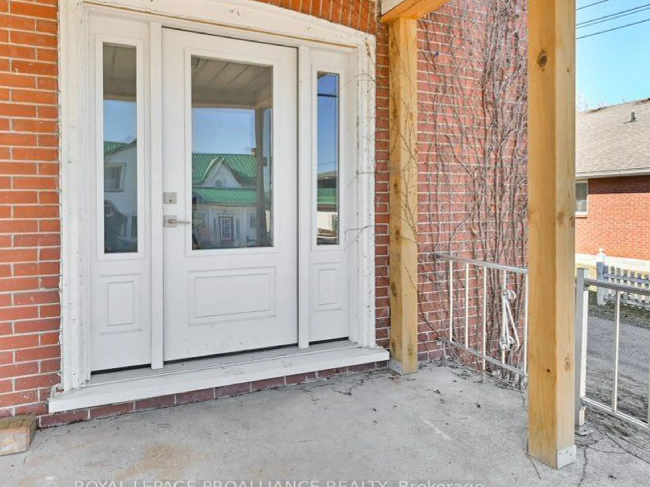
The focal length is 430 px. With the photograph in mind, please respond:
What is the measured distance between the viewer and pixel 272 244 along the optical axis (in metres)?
2.75

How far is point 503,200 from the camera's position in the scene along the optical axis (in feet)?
11.5

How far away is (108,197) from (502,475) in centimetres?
228

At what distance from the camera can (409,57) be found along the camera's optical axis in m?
2.75

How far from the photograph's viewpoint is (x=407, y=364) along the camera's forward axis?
2961 millimetres

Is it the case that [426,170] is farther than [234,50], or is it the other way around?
[426,170]

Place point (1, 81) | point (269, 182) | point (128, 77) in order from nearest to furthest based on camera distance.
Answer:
1. point (1, 81)
2. point (128, 77)
3. point (269, 182)

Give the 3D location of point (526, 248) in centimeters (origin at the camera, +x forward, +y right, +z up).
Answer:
(381, 164, -2)

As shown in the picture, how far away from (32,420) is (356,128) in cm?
243

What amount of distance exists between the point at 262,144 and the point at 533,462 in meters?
2.12

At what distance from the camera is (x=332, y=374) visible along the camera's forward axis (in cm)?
287

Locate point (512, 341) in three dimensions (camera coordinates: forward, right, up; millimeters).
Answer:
(3492, 1369, -710)

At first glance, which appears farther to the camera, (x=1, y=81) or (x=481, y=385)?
(x=481, y=385)

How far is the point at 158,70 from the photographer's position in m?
2.26

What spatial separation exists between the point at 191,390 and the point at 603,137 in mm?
15316

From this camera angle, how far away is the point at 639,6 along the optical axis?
1077 cm

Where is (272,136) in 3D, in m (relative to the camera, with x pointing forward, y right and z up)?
(2.68, -0.35, 0.69)

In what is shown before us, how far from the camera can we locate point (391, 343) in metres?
3.03

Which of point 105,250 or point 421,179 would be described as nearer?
point 105,250

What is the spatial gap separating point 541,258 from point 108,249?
6.99ft

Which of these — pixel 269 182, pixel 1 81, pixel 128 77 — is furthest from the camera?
pixel 269 182

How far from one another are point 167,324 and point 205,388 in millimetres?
418

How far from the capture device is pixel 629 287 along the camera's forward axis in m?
2.24
